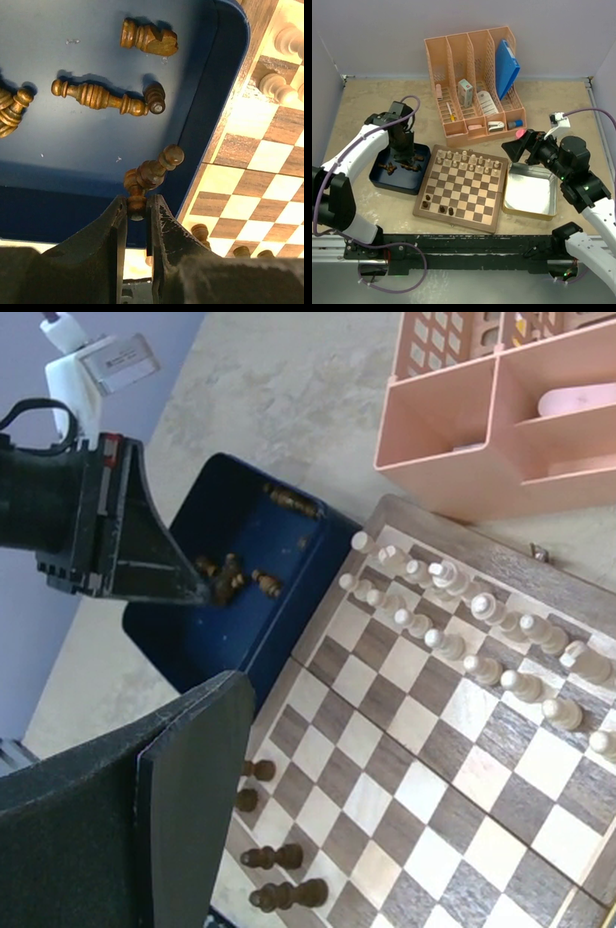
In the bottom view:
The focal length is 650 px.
Work out how far the spot at pixel [249, 446] is from the camera's viewpoint.
A. 26.6 in
B. 49.5 in
C. 91.9 in
A.
How far does the camera sit from the spot at pixel [187, 623]?
A. 12.0 in
B. 25.7 in
C. 55.3 in
D. 119.0 in
B.
please estimate depth for the spot at pixel [75, 686]
A. 30.4 in
B. 56.9 in
A.
